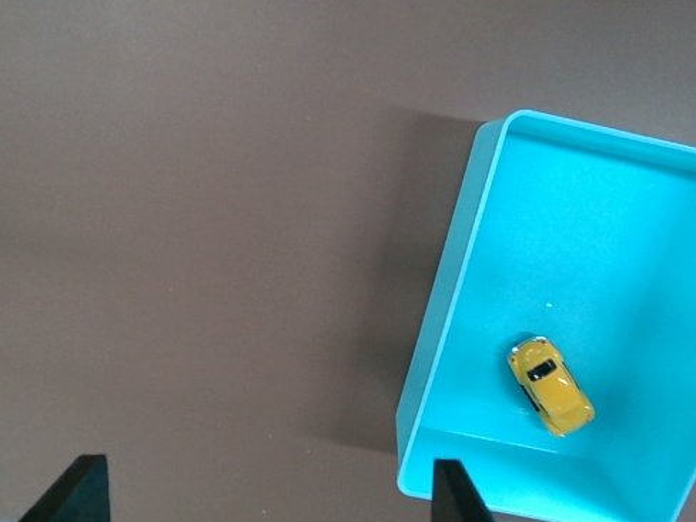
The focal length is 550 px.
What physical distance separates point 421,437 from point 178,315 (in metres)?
0.265

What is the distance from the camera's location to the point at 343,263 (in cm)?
51.6

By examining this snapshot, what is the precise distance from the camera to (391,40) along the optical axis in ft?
1.540

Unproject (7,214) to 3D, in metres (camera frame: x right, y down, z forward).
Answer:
(-0.316, -0.043, 0.490)

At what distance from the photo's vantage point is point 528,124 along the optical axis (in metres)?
0.432

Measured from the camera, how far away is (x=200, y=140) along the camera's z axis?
0.482 meters

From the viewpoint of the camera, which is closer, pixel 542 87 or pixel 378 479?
pixel 542 87

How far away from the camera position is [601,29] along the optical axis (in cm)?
47.5

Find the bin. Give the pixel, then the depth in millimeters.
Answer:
[449,311], 426 millimeters

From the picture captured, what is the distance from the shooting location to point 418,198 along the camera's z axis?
504 mm

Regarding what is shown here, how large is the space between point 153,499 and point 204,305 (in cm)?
23.1

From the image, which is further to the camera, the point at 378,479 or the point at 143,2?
the point at 378,479

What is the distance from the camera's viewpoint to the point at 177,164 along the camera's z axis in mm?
487

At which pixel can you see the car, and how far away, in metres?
(551, 384), 0.517 metres

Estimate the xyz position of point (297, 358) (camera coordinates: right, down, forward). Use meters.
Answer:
(-0.050, 0.096, 0.538)

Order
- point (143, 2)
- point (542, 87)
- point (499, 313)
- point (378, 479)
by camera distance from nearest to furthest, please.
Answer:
point (143, 2) → point (542, 87) → point (499, 313) → point (378, 479)

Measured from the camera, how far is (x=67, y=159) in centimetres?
48.1

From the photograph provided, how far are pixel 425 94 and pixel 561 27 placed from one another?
12.3 centimetres

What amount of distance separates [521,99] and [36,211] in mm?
446
